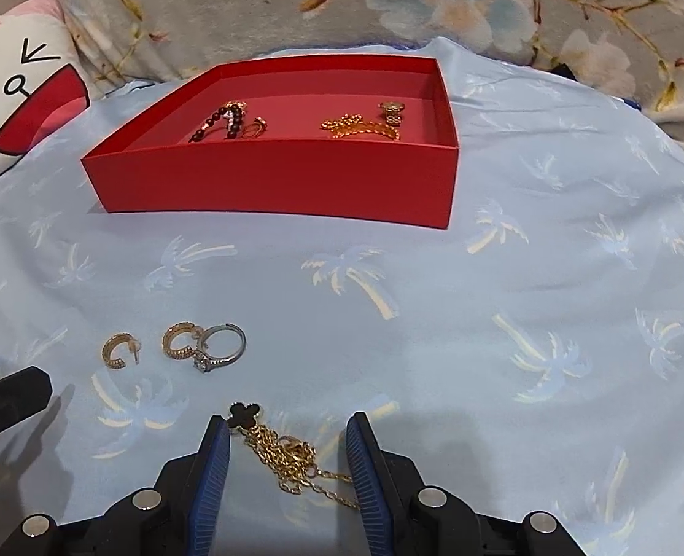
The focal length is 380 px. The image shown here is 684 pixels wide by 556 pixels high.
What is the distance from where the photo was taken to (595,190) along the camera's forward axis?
0.822 feet

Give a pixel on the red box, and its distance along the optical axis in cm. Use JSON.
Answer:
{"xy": [285, 185], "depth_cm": 20.5}

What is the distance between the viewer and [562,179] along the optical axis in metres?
0.258

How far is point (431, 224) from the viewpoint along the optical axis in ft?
0.676

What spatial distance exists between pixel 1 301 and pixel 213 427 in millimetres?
205

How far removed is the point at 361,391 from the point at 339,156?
11.6 centimetres

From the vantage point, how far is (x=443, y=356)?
145 millimetres

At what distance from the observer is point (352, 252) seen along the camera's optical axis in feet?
0.631

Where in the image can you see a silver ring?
(221, 348)

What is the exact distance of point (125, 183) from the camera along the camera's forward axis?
0.720ft

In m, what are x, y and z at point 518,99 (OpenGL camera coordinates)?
(0.192, 0.194, -0.343)

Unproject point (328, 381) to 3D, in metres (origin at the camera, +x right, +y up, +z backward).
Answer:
(-0.005, -0.038, -0.138)

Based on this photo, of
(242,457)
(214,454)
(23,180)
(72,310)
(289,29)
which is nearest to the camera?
(214,454)

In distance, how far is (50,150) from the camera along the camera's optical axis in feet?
1.319

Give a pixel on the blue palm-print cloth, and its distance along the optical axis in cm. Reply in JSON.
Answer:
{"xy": [531, 301], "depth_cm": 16.6}

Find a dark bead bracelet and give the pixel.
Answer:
(221, 123)

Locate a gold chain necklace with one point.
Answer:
[298,461]

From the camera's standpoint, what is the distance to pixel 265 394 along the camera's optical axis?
0.438ft

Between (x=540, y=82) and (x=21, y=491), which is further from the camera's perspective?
(x=540, y=82)

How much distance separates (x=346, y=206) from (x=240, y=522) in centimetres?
16.4

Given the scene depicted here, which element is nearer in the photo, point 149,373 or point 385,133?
point 149,373

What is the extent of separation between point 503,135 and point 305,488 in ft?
1.032
